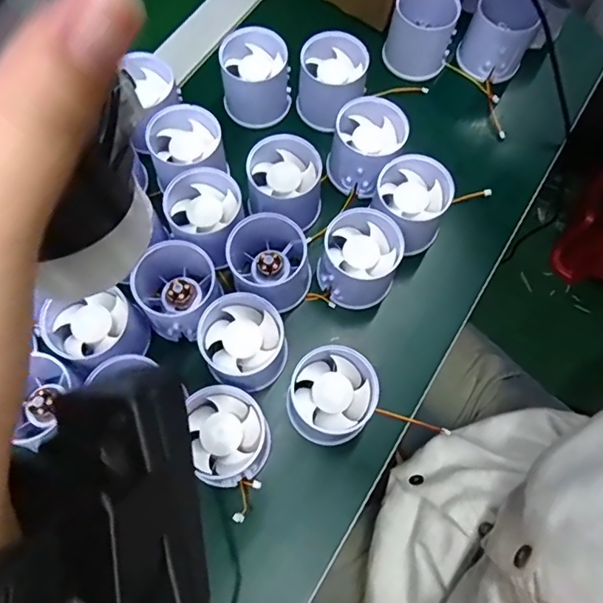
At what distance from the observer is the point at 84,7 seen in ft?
0.272

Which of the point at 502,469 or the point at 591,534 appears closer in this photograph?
the point at 591,534

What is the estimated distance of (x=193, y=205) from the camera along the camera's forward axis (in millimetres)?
346

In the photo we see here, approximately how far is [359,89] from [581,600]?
345mm

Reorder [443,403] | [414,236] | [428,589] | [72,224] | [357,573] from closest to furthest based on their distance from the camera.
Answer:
[72,224], [414,236], [428,589], [357,573], [443,403]

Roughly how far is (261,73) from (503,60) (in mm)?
200

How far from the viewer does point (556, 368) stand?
125.8cm

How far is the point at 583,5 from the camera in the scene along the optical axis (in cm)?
31.3

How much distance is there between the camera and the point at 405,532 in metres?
0.417

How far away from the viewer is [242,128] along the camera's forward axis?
1.367 ft

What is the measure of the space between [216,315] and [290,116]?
0.197m

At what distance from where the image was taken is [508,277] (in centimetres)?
122.3

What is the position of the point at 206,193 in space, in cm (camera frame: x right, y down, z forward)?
(-6.6, -7.5, 34.7)

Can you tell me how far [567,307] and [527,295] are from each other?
9.2 centimetres

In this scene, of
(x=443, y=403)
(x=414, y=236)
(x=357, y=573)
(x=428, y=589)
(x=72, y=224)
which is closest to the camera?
(x=72, y=224)

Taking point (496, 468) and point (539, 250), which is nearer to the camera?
point (496, 468)

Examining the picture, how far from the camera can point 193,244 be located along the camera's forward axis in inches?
12.66

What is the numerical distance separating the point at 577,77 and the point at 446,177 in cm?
15.3

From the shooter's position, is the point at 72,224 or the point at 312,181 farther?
the point at 312,181

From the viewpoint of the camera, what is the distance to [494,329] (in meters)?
1.290

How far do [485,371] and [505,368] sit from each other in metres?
0.024

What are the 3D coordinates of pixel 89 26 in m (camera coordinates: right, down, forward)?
(-0.035, -0.046, 0.084)

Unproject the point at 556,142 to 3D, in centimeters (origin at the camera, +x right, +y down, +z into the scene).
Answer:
(21.5, -13.4, 42.5)
